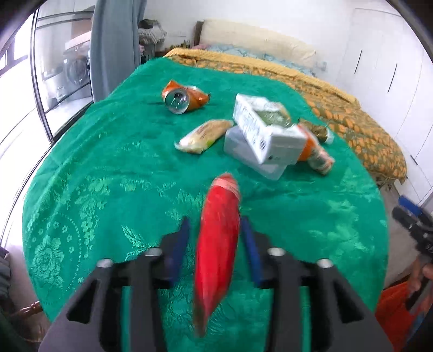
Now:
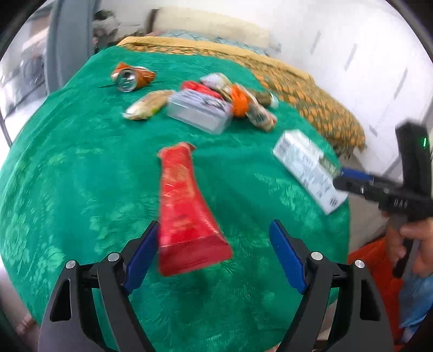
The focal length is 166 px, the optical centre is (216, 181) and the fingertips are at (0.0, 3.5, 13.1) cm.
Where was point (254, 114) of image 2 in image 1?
[315, 158]
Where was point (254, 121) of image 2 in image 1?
[312, 165]
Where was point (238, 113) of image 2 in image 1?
[300, 158]
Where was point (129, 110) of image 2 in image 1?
[183, 142]
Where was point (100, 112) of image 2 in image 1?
[149, 136]
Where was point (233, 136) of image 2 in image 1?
[292, 183]
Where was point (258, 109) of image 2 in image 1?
[319, 153]
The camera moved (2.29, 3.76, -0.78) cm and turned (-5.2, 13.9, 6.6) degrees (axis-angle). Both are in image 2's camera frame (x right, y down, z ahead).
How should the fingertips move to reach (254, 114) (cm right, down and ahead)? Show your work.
Match in image 1: (315, 158)
Lens distortion: large, but it mostly cancels out here
With the camera's turn undone = (315, 158) rotated by (5.2, -13.9, -6.6) degrees = (264, 137)
Shift in y = 137 − 114 = 23 px
Pixels from centre = 137 − 181 = -44 px
Depth = (focal length × move down − pixels from centre × move ahead) / shift = (166 × 3.76 − (-44) × (-0.78)) / 23 = (624.16 − 34.32) / 23 = 589.84 / 23 = 25.6 cm
Right of the camera ≈ 6.5 cm
Down from the camera ≈ -11.2 cm
From the fingertips = (right, down, depth) − fingertips = (6.5, -11.2, 25.6) − (0.0, 3.5, 13.1) = (6.5, -14.7, 12.5) cm
Between the fingers? no
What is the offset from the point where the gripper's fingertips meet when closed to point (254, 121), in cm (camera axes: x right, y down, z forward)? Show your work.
Match in image 1: (312, 165)
Lens distortion: large, but it mostly cancels out here
With the camera's turn undone = (312, 165) rotated by (5.2, -13.9, -6.6) degrees = (262, 144)
Shift in y = 144 − 121 = 23 px
Pixels from centre = 144 − 181 = -37 px
Depth = (focal length × move down − pixels from centre × move ahead) / shift = (166 × 3.76 − (-37) × (-0.78)) / 23 = (624.16 − 28.86) / 23 = 595.3 / 23 = 25.9 cm
Right of the camera ≈ 6.4 cm
Down from the camera ≈ -9.9 cm
From the fingertips = (right, down, depth) − fingertips = (6.4, -9.9, 25.9) − (0.0, 3.5, 13.1) = (6.4, -13.4, 12.8) cm
Between the fingers? no
